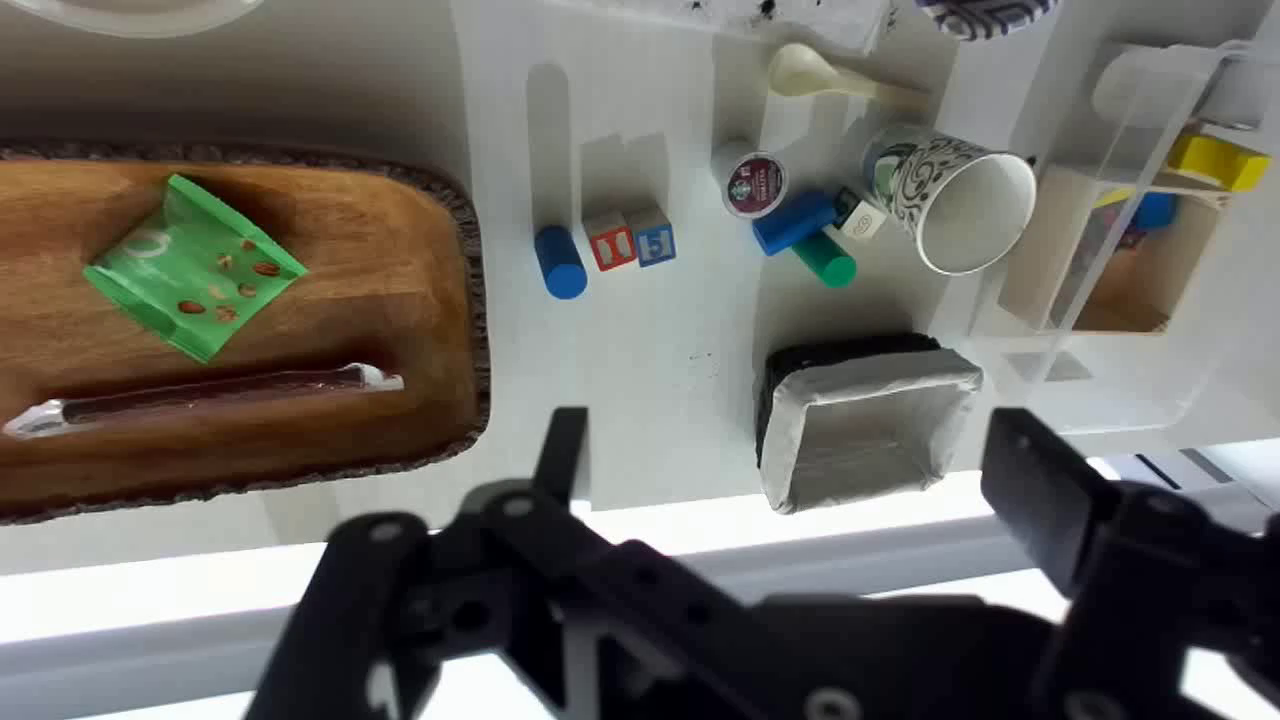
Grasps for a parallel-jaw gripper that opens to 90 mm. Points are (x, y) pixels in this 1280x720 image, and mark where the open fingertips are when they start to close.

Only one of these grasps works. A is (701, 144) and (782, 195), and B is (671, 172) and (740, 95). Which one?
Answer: A

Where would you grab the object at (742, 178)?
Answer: [[707, 208], [776, 138]]

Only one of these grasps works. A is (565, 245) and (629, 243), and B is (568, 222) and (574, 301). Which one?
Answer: B

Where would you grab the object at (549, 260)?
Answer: [[515, 283], [607, 245]]

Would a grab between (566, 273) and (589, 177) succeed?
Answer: No

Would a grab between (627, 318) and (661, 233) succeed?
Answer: No

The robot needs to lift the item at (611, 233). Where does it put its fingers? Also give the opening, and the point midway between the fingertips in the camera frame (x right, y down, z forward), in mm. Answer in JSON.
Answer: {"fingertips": [[626, 276], [635, 189]], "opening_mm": 71, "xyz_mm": [-12, -96, 552]}

